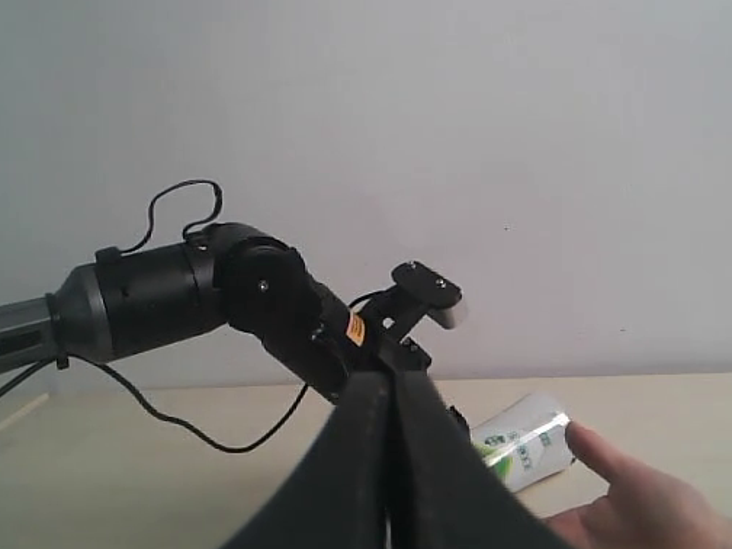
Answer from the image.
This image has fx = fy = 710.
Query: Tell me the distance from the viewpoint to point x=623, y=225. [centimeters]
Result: 68.5 cm
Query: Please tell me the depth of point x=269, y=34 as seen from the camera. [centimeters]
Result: 73.1 cm
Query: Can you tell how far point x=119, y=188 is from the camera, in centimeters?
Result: 89.1 cm
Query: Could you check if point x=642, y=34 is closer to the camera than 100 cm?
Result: Yes
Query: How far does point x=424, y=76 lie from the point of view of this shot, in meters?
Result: 0.691 m
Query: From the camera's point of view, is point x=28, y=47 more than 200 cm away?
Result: No
